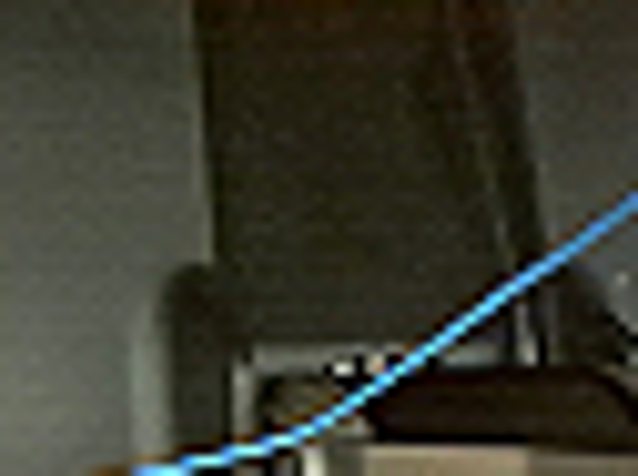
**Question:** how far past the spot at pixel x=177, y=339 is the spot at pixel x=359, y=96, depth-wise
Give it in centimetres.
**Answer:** about 13.5 cm

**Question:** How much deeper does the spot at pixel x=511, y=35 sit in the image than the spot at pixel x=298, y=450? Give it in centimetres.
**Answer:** about 20.6 cm

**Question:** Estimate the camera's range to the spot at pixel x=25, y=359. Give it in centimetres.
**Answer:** about 38.8 cm

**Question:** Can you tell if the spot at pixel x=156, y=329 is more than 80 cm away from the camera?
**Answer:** no

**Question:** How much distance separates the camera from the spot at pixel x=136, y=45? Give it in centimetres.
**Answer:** about 45.4 cm

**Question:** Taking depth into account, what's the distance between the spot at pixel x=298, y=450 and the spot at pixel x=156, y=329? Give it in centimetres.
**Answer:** about 10.1 cm

